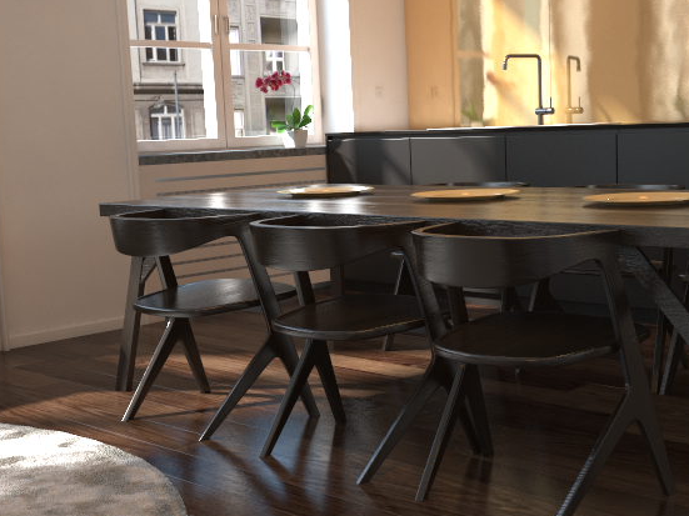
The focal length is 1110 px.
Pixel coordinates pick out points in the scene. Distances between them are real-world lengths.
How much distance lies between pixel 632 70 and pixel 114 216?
3.07m

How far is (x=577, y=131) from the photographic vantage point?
500cm

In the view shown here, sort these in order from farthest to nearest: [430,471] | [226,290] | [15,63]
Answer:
[15,63] → [226,290] → [430,471]

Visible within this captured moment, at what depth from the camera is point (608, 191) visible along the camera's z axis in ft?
11.8

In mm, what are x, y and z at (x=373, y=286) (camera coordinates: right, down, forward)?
(161, 159, 6113)

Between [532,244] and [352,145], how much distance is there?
3.74m

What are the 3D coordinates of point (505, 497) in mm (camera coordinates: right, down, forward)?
(397, 592, 2694)

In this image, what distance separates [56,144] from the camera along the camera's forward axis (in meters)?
5.12

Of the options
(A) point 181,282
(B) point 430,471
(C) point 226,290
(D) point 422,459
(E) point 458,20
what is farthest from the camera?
(E) point 458,20

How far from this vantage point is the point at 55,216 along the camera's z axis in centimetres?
514

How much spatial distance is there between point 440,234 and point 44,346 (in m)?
2.80

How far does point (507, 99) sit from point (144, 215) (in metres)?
2.98

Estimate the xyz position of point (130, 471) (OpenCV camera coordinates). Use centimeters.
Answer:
(-58, 58, 307)

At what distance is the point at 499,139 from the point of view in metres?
5.30

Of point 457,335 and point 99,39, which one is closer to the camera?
point 457,335

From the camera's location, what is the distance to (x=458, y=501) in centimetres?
269

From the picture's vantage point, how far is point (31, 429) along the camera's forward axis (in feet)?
11.7

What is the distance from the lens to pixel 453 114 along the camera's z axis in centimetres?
642

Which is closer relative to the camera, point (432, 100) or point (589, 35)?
point (589, 35)

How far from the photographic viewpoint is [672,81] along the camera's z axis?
211 inches

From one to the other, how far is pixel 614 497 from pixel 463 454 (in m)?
0.54

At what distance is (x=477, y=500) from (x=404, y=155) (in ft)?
10.8

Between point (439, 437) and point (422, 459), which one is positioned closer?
point (439, 437)
